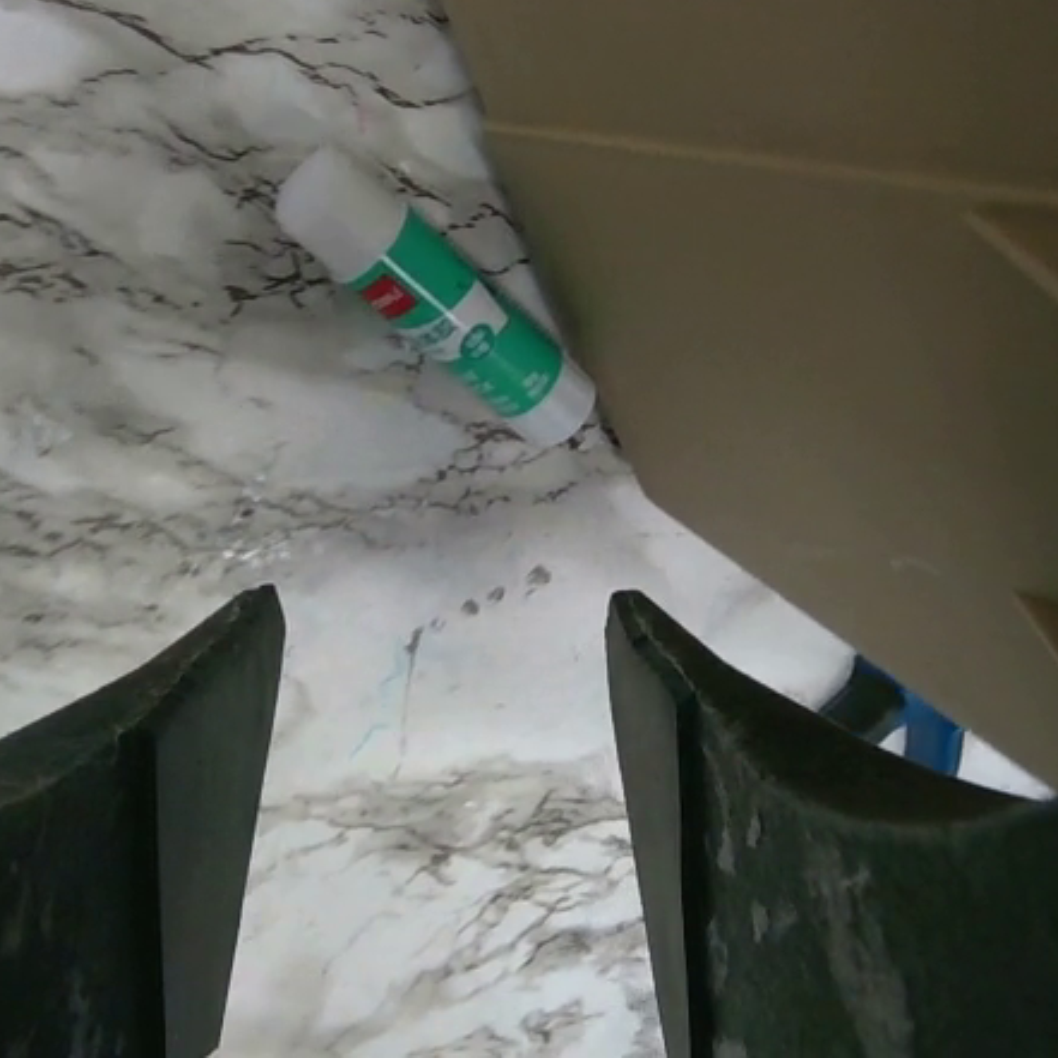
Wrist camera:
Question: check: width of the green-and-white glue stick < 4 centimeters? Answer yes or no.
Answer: Yes

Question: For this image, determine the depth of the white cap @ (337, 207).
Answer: 16.7 centimeters

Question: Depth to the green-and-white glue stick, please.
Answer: 16.8 centimeters

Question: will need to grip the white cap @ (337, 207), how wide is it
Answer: 2.3 centimeters

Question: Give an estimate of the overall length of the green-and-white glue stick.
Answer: 7.7 centimeters

